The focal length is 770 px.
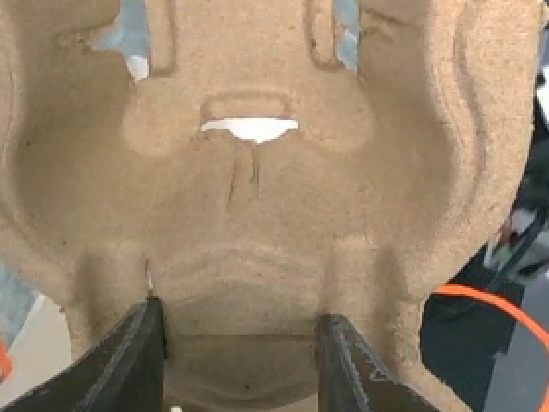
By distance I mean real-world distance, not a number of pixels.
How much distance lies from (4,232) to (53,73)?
0.104 ft

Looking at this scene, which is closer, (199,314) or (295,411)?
(199,314)

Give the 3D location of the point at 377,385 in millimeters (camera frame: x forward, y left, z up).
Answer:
(103, -14, -24)

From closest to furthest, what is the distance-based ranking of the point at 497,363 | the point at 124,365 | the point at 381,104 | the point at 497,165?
the point at 124,365 → the point at 497,165 → the point at 381,104 → the point at 497,363

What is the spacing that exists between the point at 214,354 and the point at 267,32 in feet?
0.221

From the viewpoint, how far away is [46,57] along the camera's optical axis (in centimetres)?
14.4

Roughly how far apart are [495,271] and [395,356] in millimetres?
525

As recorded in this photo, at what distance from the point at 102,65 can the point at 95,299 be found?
0.048m

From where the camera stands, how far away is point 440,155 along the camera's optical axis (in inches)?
5.50

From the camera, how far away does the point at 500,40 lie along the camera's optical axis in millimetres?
127

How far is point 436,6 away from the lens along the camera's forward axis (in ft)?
0.422

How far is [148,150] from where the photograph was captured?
0.545 feet

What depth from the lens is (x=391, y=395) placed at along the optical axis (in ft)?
0.326

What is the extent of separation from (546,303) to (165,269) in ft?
1.870

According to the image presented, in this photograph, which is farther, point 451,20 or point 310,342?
point 310,342

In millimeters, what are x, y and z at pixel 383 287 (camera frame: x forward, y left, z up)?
(147, -21, -16)

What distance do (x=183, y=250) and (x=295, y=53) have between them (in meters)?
0.049

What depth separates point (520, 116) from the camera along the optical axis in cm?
13.2

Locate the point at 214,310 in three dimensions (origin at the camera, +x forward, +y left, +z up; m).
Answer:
(0.149, 0.012, -0.021)

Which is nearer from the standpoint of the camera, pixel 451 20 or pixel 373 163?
pixel 451 20

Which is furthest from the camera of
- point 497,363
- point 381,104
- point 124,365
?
point 497,363

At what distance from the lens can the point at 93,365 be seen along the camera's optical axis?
0.361ft

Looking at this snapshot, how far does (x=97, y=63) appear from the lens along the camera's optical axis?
15.9 centimetres
